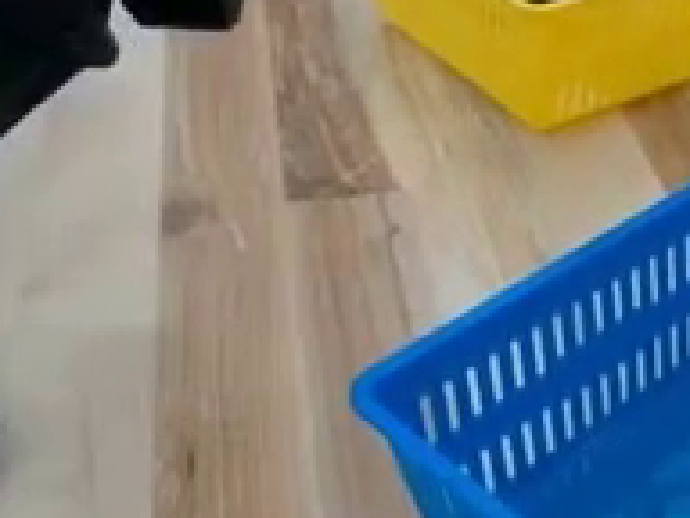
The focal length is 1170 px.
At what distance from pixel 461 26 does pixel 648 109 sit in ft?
0.259

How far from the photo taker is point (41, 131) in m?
0.482

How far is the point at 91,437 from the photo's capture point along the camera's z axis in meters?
0.337

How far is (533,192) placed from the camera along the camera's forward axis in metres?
0.416

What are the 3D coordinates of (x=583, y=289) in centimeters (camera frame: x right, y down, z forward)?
(6.0, 0.8, 28.9)

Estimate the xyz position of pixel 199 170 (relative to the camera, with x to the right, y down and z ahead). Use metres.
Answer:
(-0.051, -0.030, 0.448)

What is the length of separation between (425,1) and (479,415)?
24.5 cm

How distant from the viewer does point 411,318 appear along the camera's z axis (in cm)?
36.6

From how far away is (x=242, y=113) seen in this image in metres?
0.480

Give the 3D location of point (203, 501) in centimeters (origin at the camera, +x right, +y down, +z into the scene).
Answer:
(-3.7, 6.4, 31.2)

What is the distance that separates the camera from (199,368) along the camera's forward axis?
35.7cm

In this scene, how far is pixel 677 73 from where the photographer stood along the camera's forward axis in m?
0.459

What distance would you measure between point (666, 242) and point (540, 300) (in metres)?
0.044

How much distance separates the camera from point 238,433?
332mm

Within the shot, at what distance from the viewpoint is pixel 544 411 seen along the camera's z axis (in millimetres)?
296
